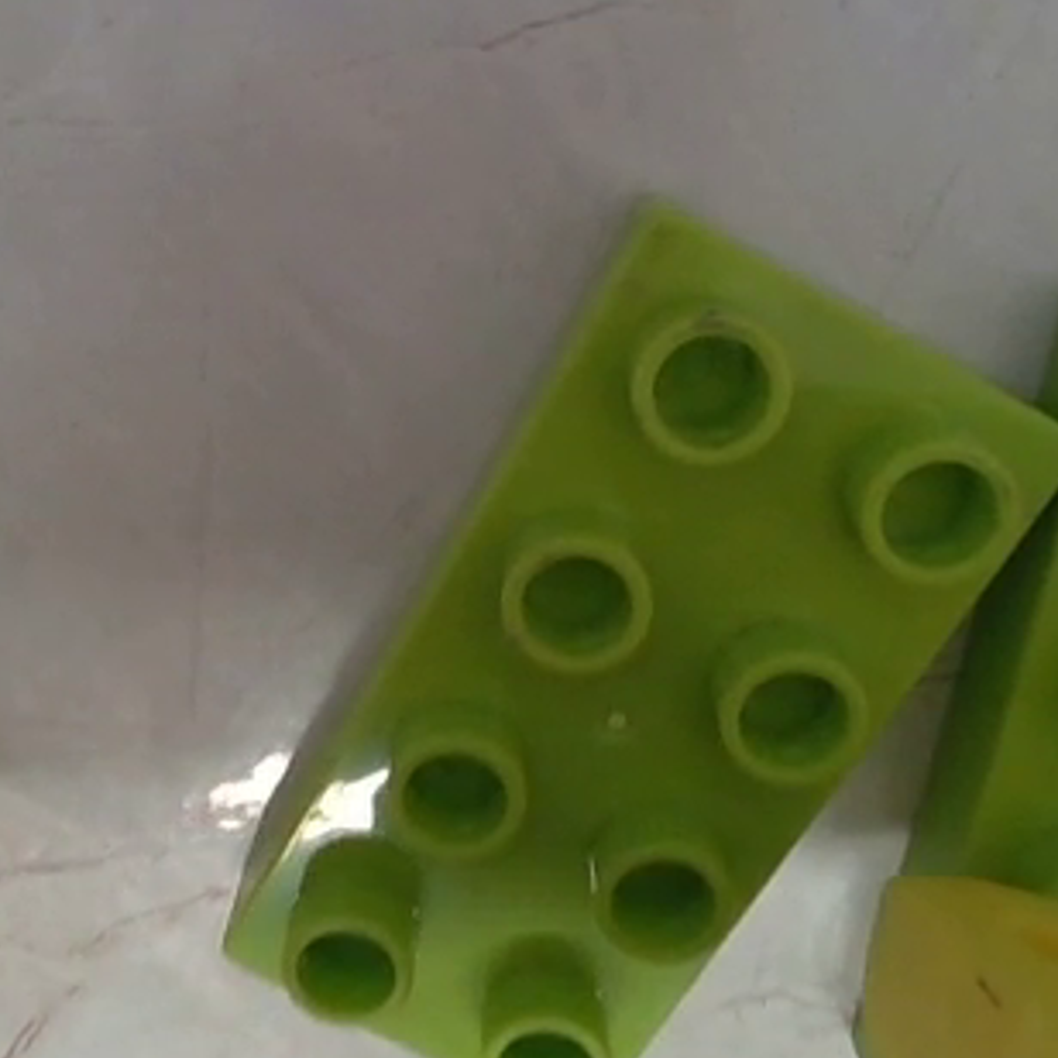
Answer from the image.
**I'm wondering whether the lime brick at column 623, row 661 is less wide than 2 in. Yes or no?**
yes

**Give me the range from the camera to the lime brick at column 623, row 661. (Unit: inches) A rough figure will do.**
Roughly 4 in from the viewpoint.

